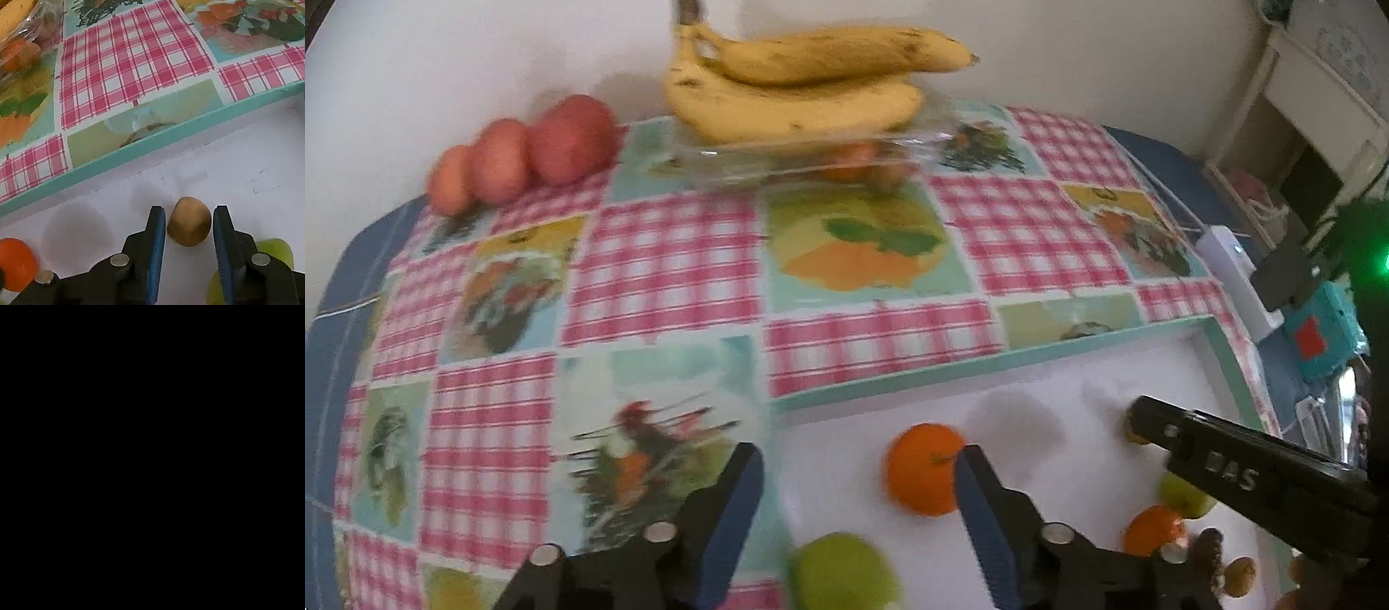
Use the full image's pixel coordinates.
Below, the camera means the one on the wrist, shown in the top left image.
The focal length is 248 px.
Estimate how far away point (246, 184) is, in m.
0.145
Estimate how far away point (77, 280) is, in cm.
6.9
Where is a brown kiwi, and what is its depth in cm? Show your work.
Pixel: (190, 228)
Opposite edges: (179, 244), (201, 201)
Size in pixels = √((201 − 179)² + (244 − 201)²) = 48 px
Actual size ≈ 2.6 cm
Depth = focal length × actual size ÷ size in pixels = 248 × 2.6 ÷ 48 = 13.4 cm
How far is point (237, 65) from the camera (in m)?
0.170
